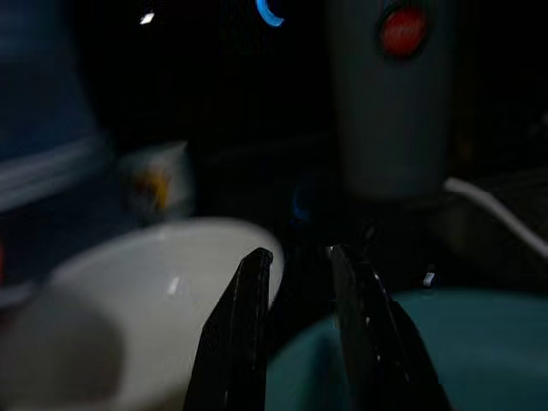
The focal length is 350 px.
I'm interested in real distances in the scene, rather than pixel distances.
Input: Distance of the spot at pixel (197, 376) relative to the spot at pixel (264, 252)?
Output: Around 4.2 centimetres.
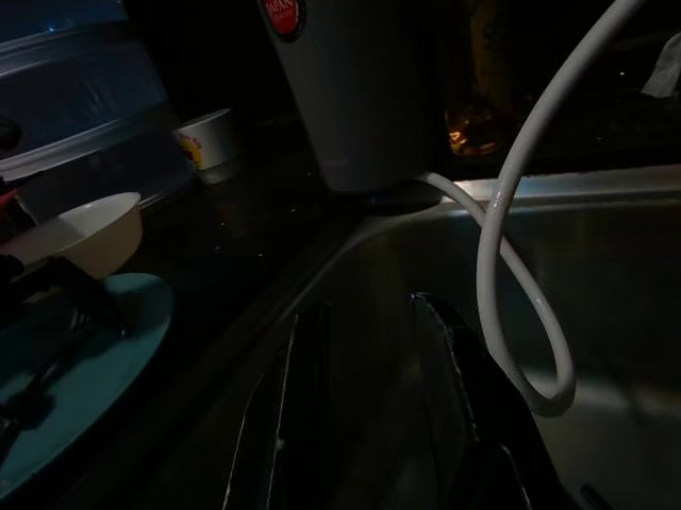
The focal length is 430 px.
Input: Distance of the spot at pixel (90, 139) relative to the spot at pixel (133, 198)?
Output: Around 15.2 centimetres.
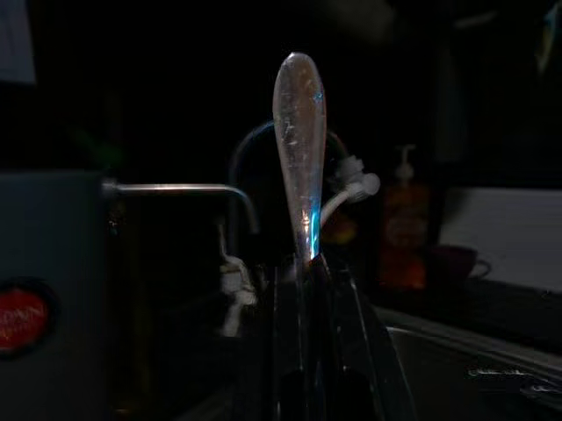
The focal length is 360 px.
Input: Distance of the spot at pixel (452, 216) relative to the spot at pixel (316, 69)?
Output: Around 82.2 centimetres.
